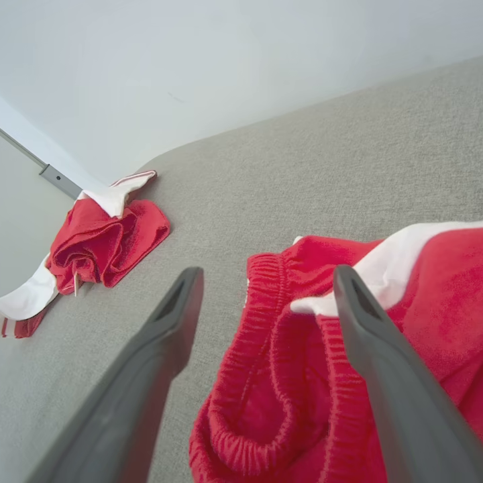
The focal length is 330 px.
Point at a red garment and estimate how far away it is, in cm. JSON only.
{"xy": [102, 243], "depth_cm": 35.1}
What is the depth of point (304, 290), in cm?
15.7
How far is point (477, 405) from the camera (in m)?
0.118
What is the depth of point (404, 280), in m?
0.137
